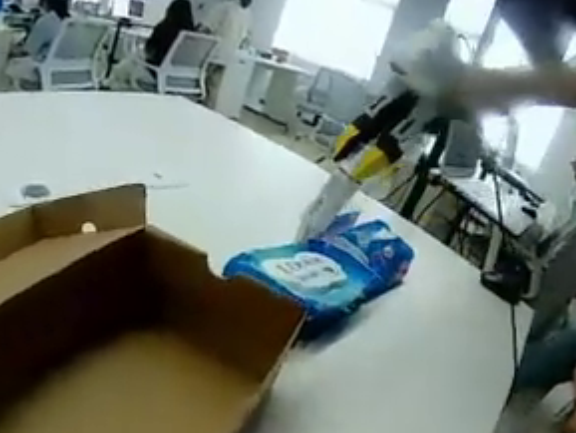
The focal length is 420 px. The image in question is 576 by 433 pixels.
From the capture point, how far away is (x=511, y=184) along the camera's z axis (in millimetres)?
1697

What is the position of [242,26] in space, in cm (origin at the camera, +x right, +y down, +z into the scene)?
(-34.6, -163.0, 332.8)

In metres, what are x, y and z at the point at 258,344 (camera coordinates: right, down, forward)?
(-0.023, 0.101, 0.322)

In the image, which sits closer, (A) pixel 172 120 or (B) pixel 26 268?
(B) pixel 26 268

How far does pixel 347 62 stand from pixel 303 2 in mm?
964

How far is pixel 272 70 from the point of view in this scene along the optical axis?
14.928ft

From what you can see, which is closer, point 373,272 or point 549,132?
point 373,272

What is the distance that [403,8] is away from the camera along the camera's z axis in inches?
164.74

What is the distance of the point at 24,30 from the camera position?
236.0 cm

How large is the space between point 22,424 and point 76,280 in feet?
0.363

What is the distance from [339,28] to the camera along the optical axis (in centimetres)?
453.2

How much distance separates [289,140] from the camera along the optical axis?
420.8cm

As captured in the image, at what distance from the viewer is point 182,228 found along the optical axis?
53.3cm

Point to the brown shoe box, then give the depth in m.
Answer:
[36, 374], 0.250 m

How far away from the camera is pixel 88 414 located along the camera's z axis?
245 millimetres

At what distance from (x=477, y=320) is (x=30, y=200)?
0.671 metres

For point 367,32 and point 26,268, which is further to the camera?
point 367,32

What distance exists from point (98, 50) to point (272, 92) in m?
2.412
